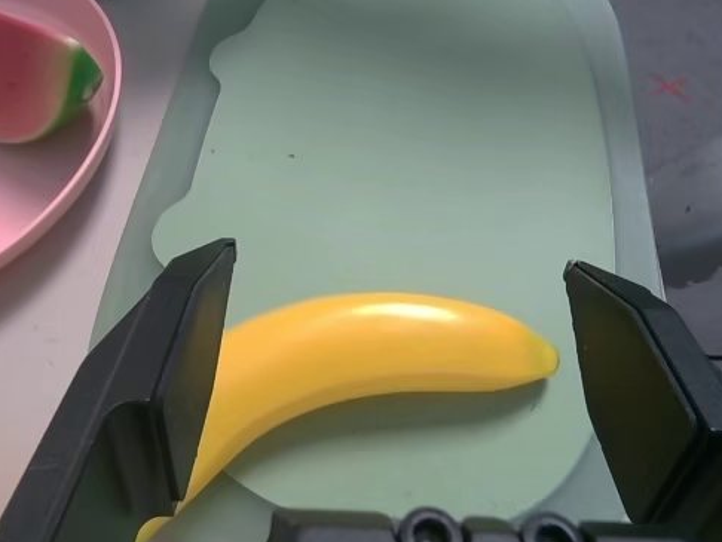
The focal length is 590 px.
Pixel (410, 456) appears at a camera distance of 8.1 in.
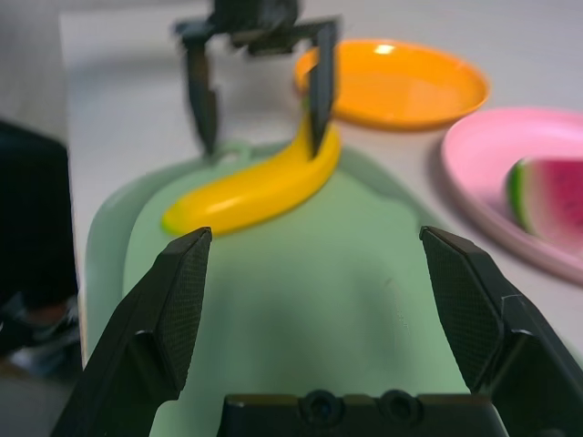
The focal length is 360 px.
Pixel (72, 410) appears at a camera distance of 2.5 in.
